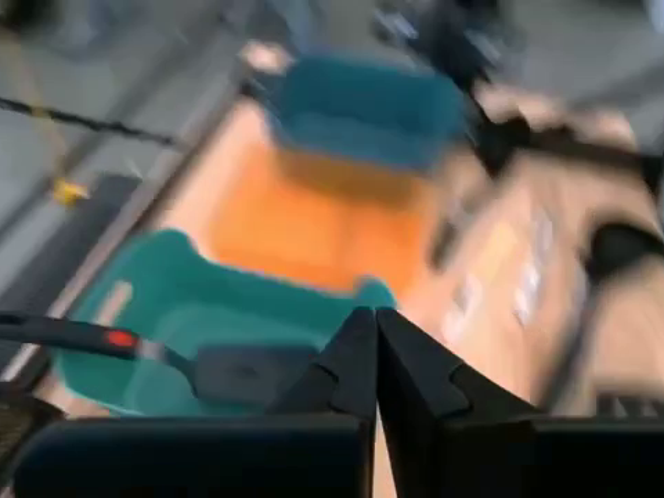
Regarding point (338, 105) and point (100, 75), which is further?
point (100, 75)

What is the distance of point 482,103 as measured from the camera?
0.856 metres

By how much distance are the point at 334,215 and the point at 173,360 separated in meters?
0.315

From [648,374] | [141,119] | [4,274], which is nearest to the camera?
[648,374]

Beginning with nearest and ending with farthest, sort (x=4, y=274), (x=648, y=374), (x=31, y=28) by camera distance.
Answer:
(x=648, y=374) → (x=4, y=274) → (x=31, y=28)

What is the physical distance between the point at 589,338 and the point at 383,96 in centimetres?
45.3

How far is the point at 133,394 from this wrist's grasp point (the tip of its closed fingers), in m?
0.377

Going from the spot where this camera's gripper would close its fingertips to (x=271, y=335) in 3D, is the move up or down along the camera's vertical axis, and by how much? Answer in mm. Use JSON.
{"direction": "down", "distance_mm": 80}

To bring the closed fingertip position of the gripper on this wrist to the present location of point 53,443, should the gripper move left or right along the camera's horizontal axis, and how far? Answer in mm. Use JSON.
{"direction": "left", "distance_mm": 33}

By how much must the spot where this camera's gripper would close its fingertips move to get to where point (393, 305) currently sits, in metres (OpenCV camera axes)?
(0.048, 0.033, 0.314)

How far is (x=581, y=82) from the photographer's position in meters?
2.430

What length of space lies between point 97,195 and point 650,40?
11.348ft

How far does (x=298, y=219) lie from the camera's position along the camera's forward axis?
2.103 ft

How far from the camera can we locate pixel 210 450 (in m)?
0.035

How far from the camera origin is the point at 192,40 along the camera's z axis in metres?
2.636

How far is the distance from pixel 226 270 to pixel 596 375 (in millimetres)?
444

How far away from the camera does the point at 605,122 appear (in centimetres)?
84.1

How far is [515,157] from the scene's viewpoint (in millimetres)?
771

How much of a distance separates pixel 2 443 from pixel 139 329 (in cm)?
15.3

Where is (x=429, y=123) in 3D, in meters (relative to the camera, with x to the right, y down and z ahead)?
(0.154, -0.198, 0.710)

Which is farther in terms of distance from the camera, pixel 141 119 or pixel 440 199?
pixel 141 119

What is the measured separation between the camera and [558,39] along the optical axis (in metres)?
2.745

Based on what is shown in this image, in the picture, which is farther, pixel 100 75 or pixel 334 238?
pixel 100 75

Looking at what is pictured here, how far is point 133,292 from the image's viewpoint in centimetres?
45.7

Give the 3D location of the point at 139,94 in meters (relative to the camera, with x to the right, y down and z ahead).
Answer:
(-0.978, -0.782, 2.269)

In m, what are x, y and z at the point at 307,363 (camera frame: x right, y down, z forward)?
(-0.026, 0.124, 0.484)

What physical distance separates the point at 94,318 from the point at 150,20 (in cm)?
291.0
